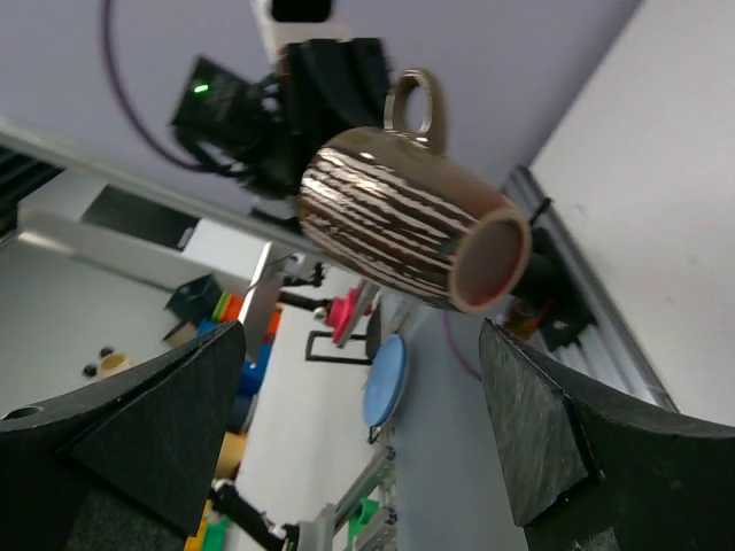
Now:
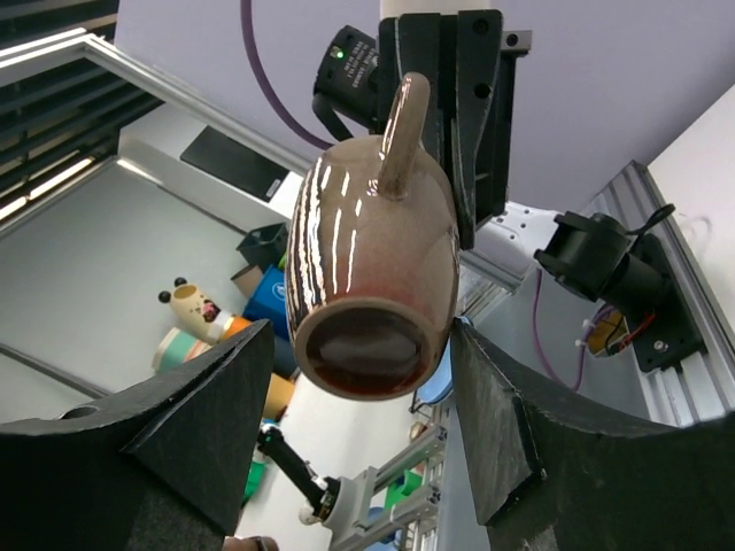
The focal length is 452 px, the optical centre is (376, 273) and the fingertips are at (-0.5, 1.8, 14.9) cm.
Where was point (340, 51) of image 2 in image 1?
[204, 84]
